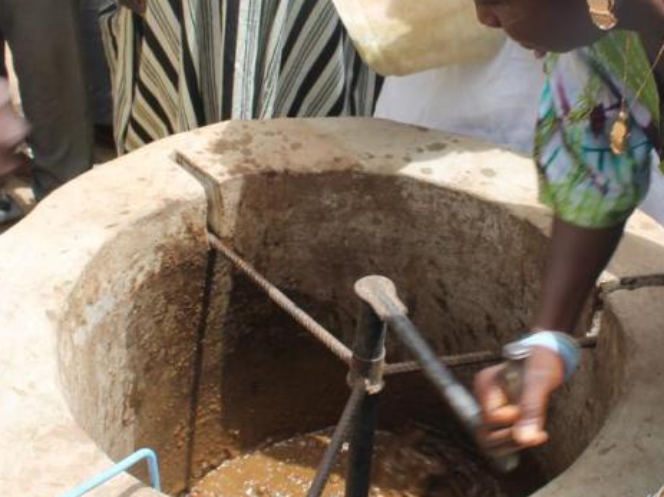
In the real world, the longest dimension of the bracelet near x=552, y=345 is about 0.08 m.
